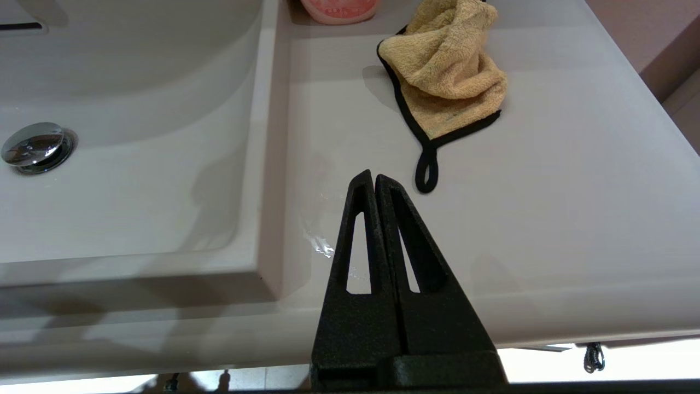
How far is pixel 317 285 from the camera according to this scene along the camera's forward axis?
10.28 inches

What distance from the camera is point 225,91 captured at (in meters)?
0.37

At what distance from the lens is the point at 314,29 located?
1.389ft

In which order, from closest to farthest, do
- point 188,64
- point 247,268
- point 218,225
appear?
point 247,268, point 218,225, point 188,64

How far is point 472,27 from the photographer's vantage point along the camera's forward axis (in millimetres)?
300

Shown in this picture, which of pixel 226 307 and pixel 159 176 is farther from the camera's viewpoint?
pixel 159 176

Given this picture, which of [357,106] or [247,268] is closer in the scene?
[247,268]

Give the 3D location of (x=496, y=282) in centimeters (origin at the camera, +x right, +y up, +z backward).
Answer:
(10.8, -6.4, -26.2)

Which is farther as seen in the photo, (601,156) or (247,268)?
(601,156)

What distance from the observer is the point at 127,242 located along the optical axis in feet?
1.02

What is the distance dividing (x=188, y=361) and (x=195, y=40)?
0.33 m

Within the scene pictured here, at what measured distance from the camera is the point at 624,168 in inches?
12.10

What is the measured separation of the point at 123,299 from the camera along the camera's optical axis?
0.790 feet

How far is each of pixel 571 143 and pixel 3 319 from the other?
48.7cm

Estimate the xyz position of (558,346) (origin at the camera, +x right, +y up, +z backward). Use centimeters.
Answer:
(15.1, -11.0, -25.5)

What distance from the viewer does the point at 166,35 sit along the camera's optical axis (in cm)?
39.2

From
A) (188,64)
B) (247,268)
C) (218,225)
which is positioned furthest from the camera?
(188,64)

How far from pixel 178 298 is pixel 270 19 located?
0.27 meters

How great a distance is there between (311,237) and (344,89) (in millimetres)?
172

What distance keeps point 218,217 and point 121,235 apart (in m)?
0.10

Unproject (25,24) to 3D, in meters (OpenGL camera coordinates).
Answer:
(-0.358, 0.189, -0.381)

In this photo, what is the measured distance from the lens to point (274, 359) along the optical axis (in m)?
0.24

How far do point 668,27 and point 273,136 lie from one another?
0.68m
